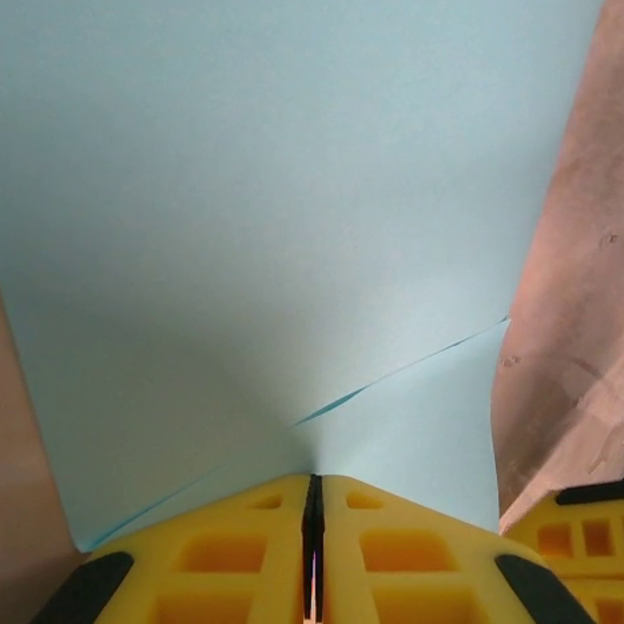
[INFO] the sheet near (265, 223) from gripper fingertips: 5.3 centimeters
